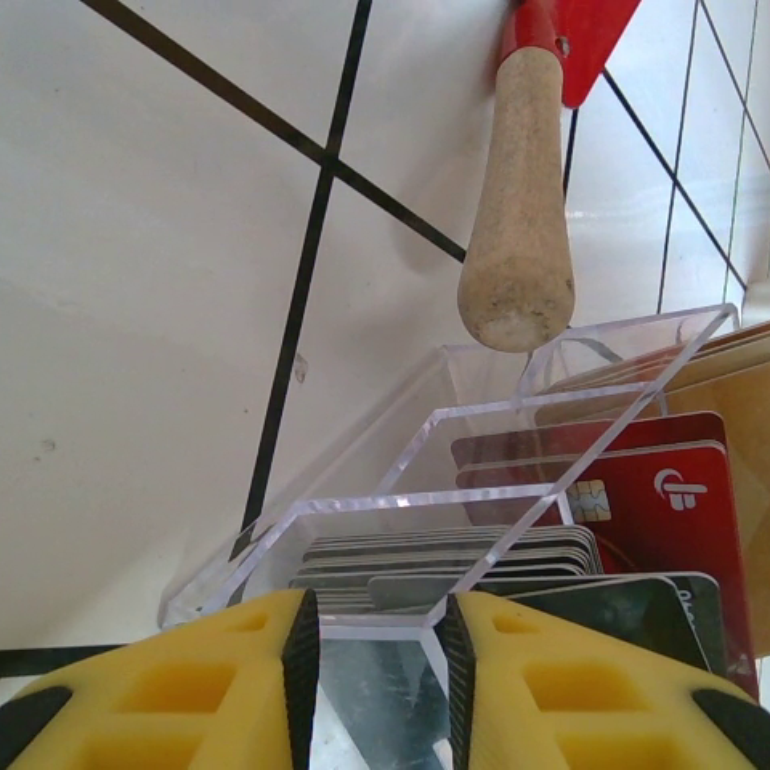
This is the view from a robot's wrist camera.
gap between jaw tips and the wooden handle at [518, 271]? Use a full sentence. -> The straight-line distance between the gripper tips and the wooden handle at [518, 271] is 65 millimeters.
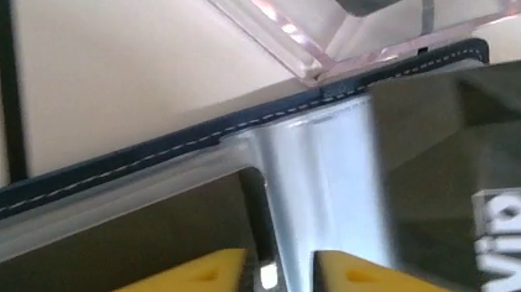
gap between jaw tips and the card holder at [274, 181]? Use a full sentence. -> The straight-line distance between the gripper tips and the card holder at [274, 181] is 20 millimeters.
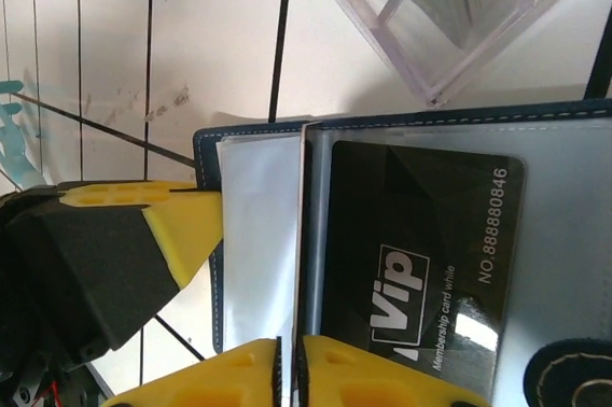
gap between jaw tips and the dark credit card at [423, 220]? Use a full sentence. -> The straight-line distance between the gripper tips and the dark credit card at [423, 220] is 49 millimeters.
